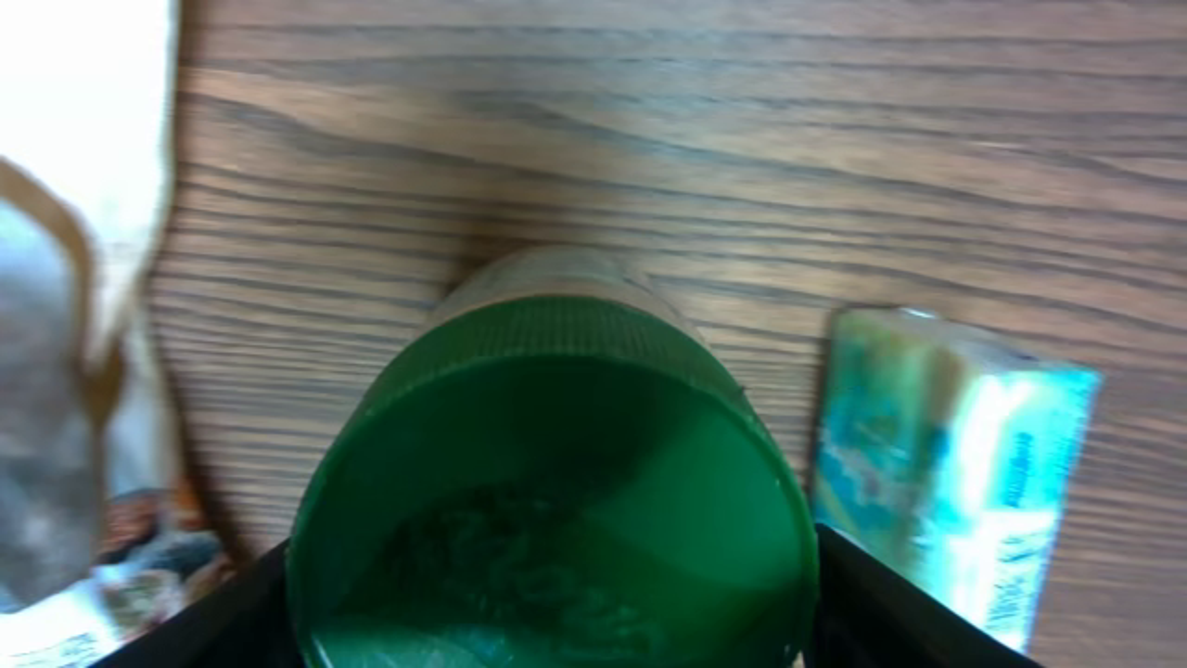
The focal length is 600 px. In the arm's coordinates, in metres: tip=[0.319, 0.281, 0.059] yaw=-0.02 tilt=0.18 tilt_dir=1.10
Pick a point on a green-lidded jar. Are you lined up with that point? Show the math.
Green-lidded jar: at (553, 520)
Spot straight below the gripper: (586, 552)
Offset right in the picture ≈ -0.005 m
Offset up in the picture ≈ 0.020 m
Picture right, in the arm's axes = (cos(yaw), sin(yaw)) = (cos(-0.02), sin(-0.02)) = (1.000, -0.020)
Picture up, in the arm's axes = (-sin(yaw), cos(yaw)) = (0.020, 1.000)
Move = offset right × picture right + offset up × picture up = -0.005 × (1.000, -0.020) + 0.020 × (0.020, 1.000) = (-0.005, 0.020) m
Target = tip + move = (0.319, 0.281) + (-0.005, 0.020) = (0.314, 0.301) m
Length of the move = √((-0.005)² + 0.020²) = 0.021 m
Lined up (within 0.02 m)? 0.021 ≥ 0.02, so no
